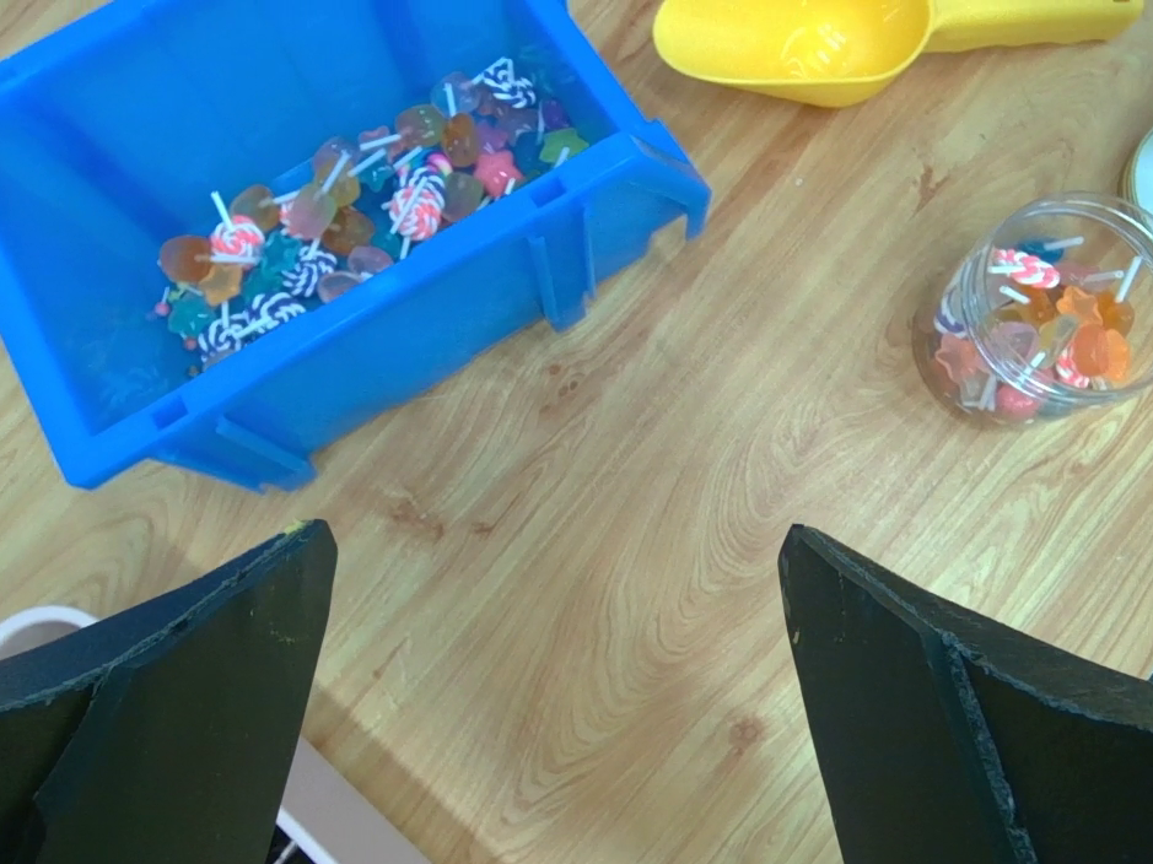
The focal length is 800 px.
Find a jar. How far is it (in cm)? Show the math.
Pixel: (1055, 329)
Edge pixels: (1027, 205), (1080, 411)
Size in the image = sqrt((1080 - 1027)^2 + (411 - 205)^2) = 213 px
Real size: about 8.4 cm
Depth = focal length * real size / size in the image = 800 * 8.4 / 213 = 31.5 cm
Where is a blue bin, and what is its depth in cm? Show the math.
Pixel: (171, 102)
Edge pixels: (8, 348), (586, 42)
Size in the image = sqrt((586 - 8)^2 + (348 - 42)^2) = 654 px
Real size: about 24.1 cm
Depth = focal length * real size / size in the image = 800 * 24.1 / 654 = 29.5 cm
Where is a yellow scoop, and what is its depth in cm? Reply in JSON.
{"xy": [803, 50], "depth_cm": 36.2}
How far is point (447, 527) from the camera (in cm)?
35.3
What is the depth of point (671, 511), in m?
0.35
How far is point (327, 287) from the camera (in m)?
0.35
